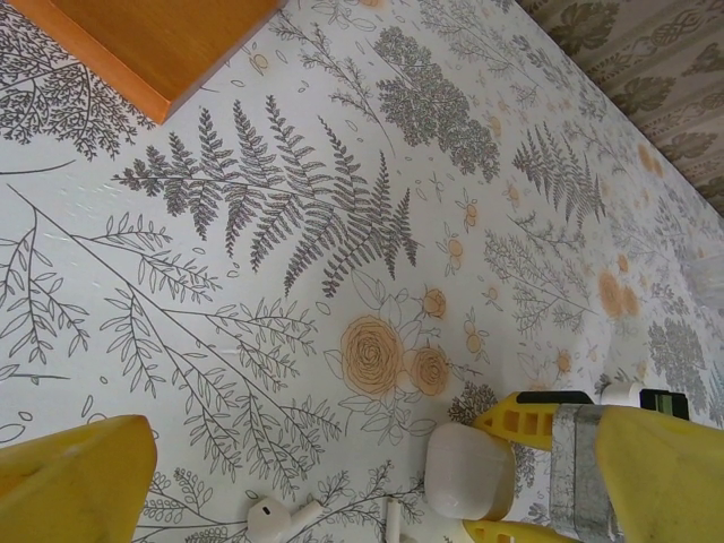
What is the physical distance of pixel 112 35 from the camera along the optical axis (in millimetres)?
166

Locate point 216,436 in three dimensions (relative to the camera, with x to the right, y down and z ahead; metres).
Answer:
(-0.058, 0.063, 0.169)

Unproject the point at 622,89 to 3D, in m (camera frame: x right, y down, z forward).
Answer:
(0.319, -0.226, 0.542)

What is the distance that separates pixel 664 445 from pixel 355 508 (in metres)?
0.159

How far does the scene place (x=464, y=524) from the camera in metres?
0.233

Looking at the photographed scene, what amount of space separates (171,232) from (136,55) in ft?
0.228

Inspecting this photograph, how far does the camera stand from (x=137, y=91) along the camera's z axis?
0.568ft

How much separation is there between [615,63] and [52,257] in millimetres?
587

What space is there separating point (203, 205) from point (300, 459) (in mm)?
117

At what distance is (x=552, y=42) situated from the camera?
1.536 ft

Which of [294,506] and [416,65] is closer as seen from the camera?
[294,506]

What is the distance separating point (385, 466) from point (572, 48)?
0.502 meters

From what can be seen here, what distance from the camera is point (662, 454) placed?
7.0 cm

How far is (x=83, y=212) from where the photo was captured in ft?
0.522

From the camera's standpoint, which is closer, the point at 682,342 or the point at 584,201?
the point at 584,201

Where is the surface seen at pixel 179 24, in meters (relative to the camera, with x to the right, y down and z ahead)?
(-0.079, -0.105, 0.184)

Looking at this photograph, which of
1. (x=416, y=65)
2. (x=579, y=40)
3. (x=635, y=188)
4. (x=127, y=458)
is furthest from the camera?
(x=635, y=188)

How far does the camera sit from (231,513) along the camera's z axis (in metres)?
0.166

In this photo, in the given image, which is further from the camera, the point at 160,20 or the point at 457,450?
the point at 457,450

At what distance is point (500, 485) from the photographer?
22.3 cm

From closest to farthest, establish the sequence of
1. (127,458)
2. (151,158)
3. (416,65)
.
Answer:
1. (127,458)
2. (151,158)
3. (416,65)

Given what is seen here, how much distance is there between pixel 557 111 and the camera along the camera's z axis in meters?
0.432

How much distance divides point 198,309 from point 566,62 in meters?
0.484
